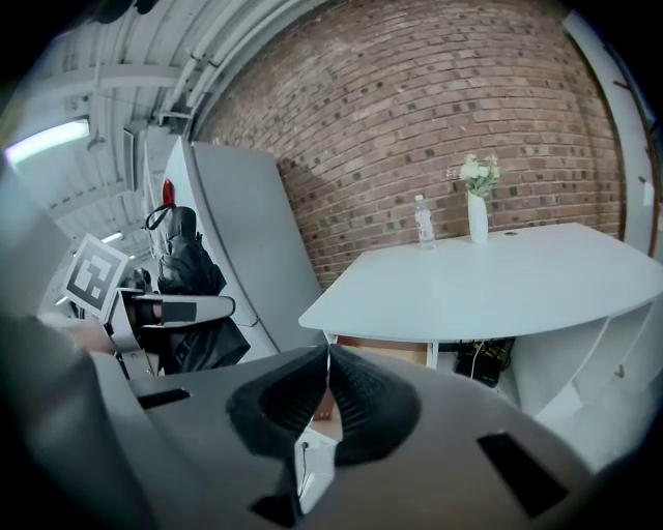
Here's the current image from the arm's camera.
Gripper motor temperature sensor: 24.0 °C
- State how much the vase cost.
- Can't tell from the photo.
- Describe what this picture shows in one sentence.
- A wide-angle view past dark gripper fingers shows a white table with a clear bottle and a vase of flowers against a brick wall, with a tall grey panel and some black items hanging to the left.
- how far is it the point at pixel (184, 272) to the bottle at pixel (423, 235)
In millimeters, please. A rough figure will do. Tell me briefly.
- About 691 mm, straight-line.
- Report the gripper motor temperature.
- The gripper motor temperature is 24.0 °C.
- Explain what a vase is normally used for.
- A vase is normally used to hold and display flowers.
